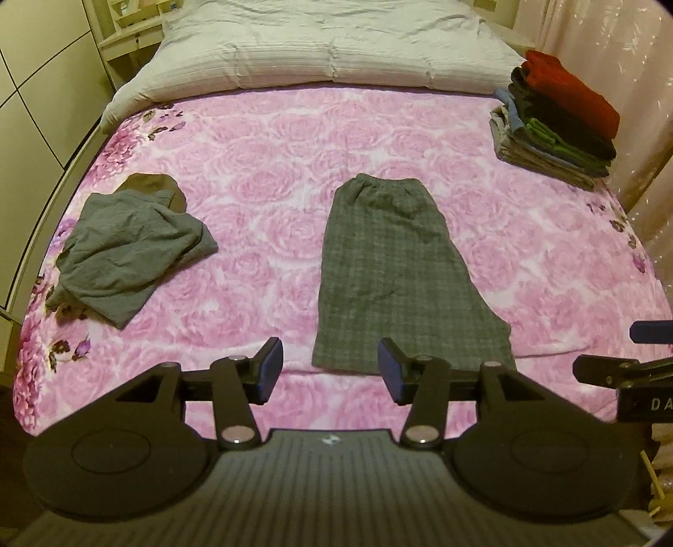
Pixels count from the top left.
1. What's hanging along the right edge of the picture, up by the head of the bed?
A curtain
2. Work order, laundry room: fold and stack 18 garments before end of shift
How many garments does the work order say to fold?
18 garments
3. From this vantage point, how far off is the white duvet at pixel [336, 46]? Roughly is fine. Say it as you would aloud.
Twenty-nine inches.
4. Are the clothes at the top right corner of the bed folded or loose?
They're folded and stacked in a pile.
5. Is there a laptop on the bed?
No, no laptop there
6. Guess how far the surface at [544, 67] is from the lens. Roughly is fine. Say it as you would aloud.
Twenty inches.
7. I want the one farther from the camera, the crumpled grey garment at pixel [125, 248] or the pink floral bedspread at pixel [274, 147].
The pink floral bedspread.
